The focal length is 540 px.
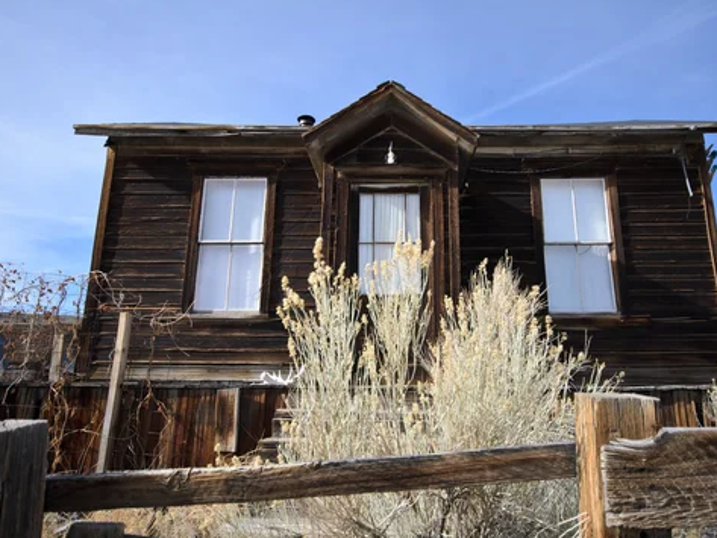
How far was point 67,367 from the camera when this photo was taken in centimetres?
691

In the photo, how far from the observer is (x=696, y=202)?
7.84 metres

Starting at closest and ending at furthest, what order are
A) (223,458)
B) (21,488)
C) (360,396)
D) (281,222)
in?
(21,488), (360,396), (223,458), (281,222)

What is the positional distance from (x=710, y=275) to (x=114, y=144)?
29.7ft

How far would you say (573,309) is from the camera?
7.63 metres

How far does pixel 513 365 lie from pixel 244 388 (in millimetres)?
3341

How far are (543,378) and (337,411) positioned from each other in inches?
59.2

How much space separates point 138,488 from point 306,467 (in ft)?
1.70

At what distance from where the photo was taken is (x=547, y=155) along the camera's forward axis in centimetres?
813

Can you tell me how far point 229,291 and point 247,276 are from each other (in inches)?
13.4

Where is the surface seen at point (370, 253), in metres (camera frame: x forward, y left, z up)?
(7.20, -0.17, 0.20)

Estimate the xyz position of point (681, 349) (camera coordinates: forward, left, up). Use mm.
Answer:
(7318, -4550, -1129)

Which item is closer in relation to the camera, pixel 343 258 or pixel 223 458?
pixel 223 458

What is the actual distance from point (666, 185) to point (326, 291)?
21.7ft

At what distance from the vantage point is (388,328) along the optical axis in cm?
342

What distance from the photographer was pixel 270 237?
26.5 ft

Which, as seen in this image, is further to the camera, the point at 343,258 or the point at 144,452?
the point at 343,258

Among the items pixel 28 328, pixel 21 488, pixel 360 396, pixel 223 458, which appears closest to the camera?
pixel 21 488

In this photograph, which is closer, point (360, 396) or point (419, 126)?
point (360, 396)

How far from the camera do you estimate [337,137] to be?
7072 mm

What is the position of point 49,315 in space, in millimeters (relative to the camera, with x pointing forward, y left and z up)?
(6331, 3448, -529)

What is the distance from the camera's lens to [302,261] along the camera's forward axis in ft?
26.2

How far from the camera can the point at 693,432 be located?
4.90 feet
